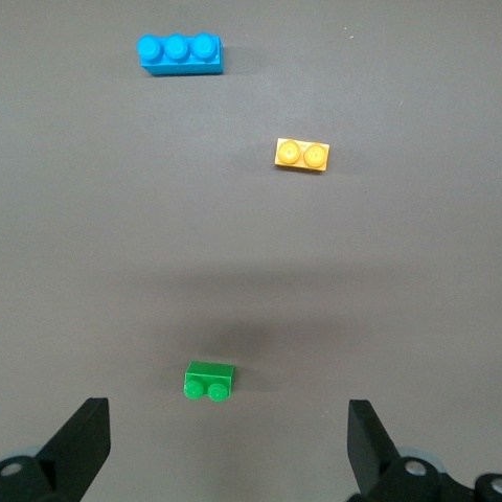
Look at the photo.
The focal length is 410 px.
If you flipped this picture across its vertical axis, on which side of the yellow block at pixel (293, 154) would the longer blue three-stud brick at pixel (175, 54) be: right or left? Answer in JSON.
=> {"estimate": "right"}
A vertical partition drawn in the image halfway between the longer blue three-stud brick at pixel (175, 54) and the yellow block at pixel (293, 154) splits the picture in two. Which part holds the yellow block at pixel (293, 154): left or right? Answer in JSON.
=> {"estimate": "right"}
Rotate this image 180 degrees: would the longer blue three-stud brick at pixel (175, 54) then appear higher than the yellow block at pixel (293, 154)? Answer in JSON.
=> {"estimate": "no"}
